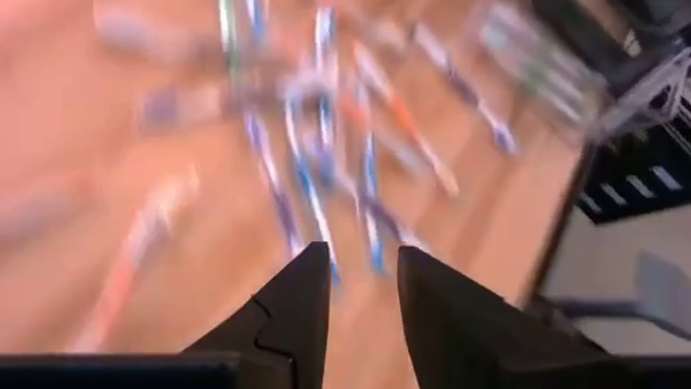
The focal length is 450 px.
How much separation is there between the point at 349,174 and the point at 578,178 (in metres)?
0.329

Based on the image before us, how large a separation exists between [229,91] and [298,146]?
0.251ft

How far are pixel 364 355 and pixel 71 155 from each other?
274mm

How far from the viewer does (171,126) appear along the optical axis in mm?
350

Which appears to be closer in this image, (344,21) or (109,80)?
(109,80)

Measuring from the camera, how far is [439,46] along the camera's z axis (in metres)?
0.524

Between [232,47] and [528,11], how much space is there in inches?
17.53

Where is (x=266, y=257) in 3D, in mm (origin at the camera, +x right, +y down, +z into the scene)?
(-63, 50, 355)

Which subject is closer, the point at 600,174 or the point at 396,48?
the point at 396,48

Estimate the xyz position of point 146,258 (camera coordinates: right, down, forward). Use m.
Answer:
(-0.143, 0.046, 0.314)

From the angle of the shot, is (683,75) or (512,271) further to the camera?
(683,75)

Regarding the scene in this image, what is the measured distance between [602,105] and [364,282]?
0.453 meters

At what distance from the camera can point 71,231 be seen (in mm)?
297

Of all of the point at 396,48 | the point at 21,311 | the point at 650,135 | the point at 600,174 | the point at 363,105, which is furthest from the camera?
the point at 600,174

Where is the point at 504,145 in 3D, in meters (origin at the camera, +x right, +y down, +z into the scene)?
(0.182, -0.057, 0.524)

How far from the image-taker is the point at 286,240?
366 millimetres

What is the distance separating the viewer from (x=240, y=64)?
393 mm

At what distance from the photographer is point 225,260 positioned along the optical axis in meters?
0.340

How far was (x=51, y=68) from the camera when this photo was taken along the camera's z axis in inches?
12.62

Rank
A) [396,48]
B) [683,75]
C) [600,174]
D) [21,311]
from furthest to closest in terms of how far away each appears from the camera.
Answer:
[600,174] > [683,75] > [396,48] > [21,311]

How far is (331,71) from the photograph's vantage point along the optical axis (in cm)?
43.6

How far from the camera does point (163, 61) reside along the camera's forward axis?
36.3cm

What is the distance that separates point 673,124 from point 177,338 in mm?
704
